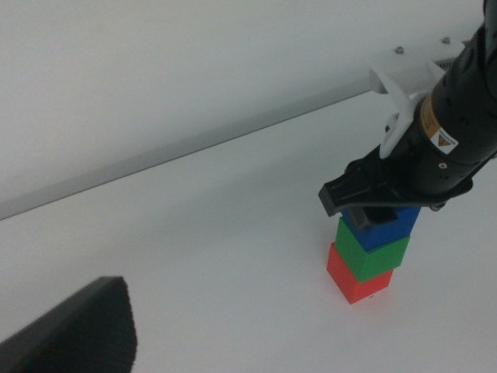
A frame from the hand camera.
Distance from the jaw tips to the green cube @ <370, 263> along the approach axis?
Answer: 31.1cm
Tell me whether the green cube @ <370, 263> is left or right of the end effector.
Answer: Right
